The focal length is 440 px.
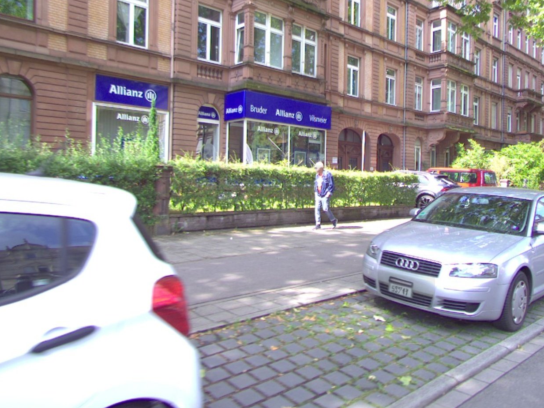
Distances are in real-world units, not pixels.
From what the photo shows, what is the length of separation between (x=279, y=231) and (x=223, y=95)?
8.57 meters

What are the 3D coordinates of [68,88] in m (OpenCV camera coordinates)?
(-6.44, -3.54, 14.00)

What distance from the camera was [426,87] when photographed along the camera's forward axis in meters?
27.6

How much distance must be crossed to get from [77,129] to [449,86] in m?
22.7

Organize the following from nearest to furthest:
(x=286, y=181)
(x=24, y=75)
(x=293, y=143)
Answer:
(x=286, y=181), (x=24, y=75), (x=293, y=143)

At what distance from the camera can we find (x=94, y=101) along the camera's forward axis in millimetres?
14561

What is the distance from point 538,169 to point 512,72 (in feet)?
52.4

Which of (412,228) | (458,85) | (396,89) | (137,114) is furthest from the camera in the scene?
(458,85)

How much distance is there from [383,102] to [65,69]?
1703cm

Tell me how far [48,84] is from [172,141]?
4.40m

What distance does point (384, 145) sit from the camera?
26190 mm

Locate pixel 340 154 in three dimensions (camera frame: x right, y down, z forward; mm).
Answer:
(3777, -2609, 23735)

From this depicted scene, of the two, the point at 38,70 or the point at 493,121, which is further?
the point at 493,121

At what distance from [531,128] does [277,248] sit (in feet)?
133

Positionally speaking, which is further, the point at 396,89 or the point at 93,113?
the point at 396,89

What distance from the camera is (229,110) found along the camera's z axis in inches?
682

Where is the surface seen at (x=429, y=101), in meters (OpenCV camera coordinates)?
(10.24, -6.38, 27.73)

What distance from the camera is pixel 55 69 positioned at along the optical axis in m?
13.8

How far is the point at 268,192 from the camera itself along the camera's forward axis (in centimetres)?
1167

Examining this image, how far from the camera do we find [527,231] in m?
4.89

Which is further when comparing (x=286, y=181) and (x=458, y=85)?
(x=458, y=85)

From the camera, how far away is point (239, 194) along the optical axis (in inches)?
439

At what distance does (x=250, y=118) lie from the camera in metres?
16.9
